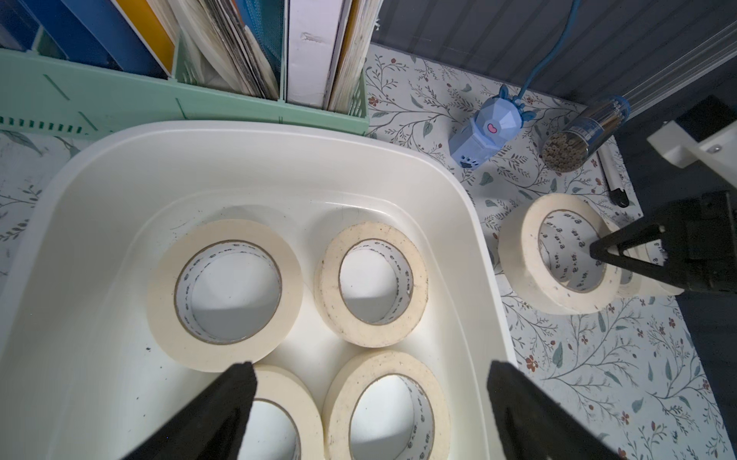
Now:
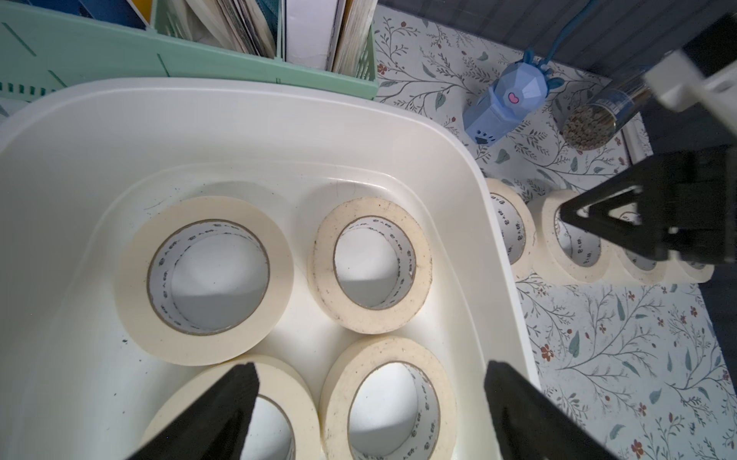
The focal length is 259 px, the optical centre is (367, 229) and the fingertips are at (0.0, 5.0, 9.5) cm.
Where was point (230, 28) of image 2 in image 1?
[239, 74]
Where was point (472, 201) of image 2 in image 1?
[464, 228]
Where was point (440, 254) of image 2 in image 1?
[435, 275]
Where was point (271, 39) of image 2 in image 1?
[274, 81]
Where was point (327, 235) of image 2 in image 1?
[333, 255]
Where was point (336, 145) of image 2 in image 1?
[338, 174]
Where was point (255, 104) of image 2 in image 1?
[262, 140]
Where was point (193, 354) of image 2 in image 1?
[212, 362]
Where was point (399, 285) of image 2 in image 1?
[398, 303]
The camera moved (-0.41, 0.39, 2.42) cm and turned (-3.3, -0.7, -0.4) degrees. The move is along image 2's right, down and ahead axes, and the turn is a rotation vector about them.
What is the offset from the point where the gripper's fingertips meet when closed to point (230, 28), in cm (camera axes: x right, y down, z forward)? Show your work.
In image 1: (239, 74)
Lens distortion: small
Corrected for the turn = (239, 74) rotated by (3.3, 0.7, 0.4) degrees = (239, 53)
Disparity in y = 53 - 28 = 25 px
Pixels from centre = 53 - 229 = -176 px
Depth = (focal length * move down - pixels from centre * move ahead) / disparity = (259 * 0.39 - (-176) * 2.42) / 25 = (101.01 - (-425.92)) / 25 = 526.93 / 25 = 21.1 cm
Right of the camera ~ -11.2 cm
Down from the camera ~ -15.4 cm
Offset = (right, down, depth) - fingertips = (-11.2, -15.4, 21.1) - (0.0, 5.0, 9.5) = (-11.2, -20.4, 11.6) cm
If I closed now, would that point be between the fingertips? no
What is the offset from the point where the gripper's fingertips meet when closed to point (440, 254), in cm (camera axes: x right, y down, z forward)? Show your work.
In image 1: (435, 275)
Lens distortion: small
Corrected for the turn = (435, 275) rotated by (3.3, 0.7, 0.4) degrees = (438, 260)
Disparity in y = 260 - 254 = 6 px, too small to triangulate
Estimated depth ~ 28.9 cm
Right of the camera ~ 8.1 cm
Down from the camera ~ 2.6 cm
Offset = (right, down, depth) - fingertips = (8.1, 2.6, 28.9) - (0.0, 5.0, 9.5) = (8.1, -2.4, 19.4) cm
If I closed now, would that point be between the fingertips? no
